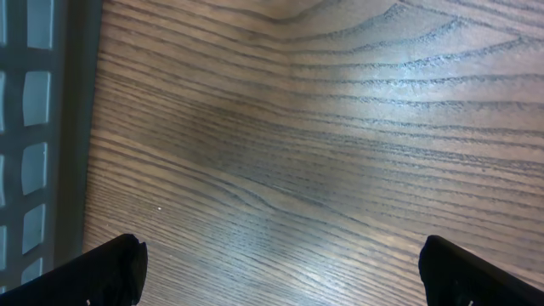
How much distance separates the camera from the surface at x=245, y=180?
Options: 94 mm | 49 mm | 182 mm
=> 182 mm
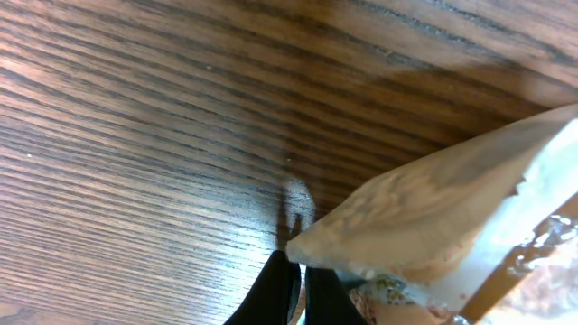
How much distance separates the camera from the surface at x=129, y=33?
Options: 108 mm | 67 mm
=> 67 mm
